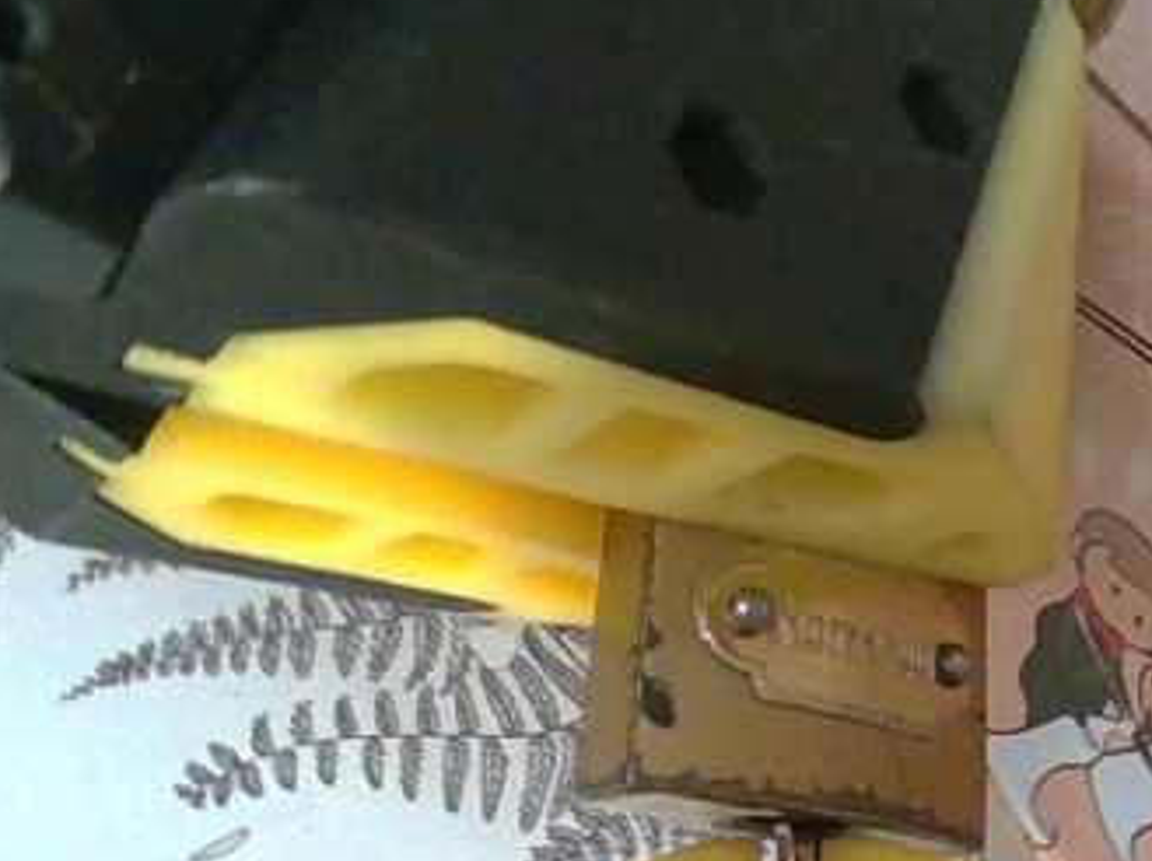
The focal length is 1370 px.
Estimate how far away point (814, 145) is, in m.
0.071
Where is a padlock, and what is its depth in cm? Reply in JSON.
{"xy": [789, 680], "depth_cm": 9.0}
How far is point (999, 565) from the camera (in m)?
0.093
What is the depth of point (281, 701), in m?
0.179
